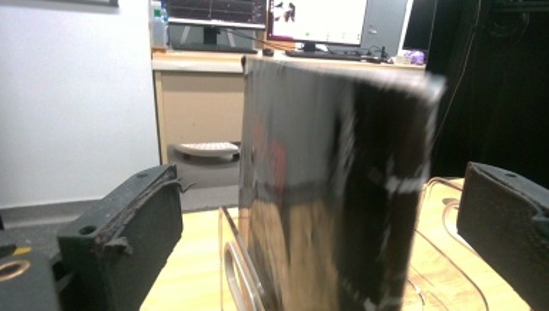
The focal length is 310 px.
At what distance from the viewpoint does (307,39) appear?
188.6cm

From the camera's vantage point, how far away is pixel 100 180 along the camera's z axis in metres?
1.47

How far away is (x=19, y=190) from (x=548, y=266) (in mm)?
1755

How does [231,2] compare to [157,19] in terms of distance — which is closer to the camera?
[157,19]

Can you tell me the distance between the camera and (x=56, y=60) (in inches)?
48.10

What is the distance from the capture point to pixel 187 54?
142.3cm

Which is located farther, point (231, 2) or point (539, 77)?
point (231, 2)

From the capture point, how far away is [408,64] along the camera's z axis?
1.85 m

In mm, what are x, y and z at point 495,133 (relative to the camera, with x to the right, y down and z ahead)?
(1147, -114, 1553)

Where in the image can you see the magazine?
(332, 201)

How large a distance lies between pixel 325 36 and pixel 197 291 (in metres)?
1.84

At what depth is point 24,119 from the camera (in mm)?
1271

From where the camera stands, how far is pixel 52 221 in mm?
1434

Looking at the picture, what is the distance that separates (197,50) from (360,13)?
1.04m

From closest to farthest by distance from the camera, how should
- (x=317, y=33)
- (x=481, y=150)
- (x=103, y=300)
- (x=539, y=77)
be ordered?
(x=103, y=300), (x=539, y=77), (x=481, y=150), (x=317, y=33)

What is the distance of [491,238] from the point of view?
78mm

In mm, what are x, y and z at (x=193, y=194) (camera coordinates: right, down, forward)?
(-446, 217, 1721)

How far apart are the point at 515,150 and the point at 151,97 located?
1741mm
